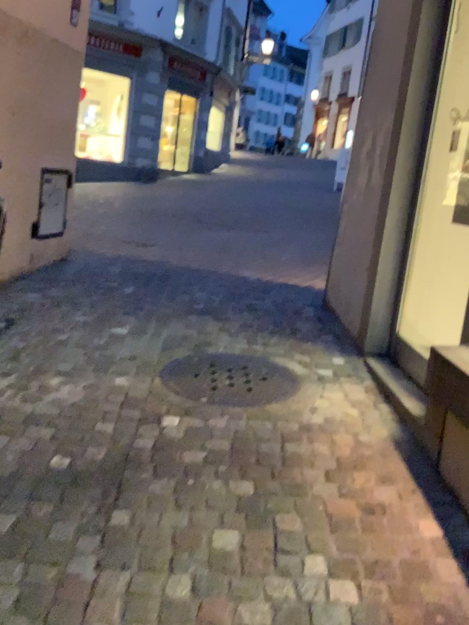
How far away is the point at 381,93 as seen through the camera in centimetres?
412

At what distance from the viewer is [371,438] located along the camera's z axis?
301 centimetres

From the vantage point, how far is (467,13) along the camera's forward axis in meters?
3.68

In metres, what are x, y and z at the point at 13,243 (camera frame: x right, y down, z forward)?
(-1.51, -0.48, 4.72)

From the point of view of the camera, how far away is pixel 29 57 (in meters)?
4.61

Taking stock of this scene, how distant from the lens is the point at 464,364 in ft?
8.44

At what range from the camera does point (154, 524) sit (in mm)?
2280

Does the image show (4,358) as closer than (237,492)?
No

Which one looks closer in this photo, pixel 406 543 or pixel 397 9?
pixel 406 543

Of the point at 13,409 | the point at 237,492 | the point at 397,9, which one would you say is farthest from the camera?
the point at 397,9

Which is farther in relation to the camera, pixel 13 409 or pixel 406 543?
pixel 13 409

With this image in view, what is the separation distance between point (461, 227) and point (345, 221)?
97cm

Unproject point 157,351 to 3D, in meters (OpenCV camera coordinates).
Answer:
(-0.42, 0.22, 3.81)

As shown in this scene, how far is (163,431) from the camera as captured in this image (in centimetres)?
293

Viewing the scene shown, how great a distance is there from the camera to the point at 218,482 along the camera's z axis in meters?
2.56

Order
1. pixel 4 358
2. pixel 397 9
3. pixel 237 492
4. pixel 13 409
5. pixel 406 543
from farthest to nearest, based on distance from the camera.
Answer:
pixel 397 9 → pixel 4 358 → pixel 13 409 → pixel 237 492 → pixel 406 543

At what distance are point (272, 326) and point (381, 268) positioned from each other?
903 millimetres

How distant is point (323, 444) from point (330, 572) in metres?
0.87

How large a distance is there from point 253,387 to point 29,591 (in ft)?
5.66

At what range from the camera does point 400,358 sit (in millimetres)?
3878

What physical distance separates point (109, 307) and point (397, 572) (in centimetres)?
287

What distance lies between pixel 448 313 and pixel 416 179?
823mm

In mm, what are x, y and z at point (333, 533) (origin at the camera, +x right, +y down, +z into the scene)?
(324, 723, 2270)
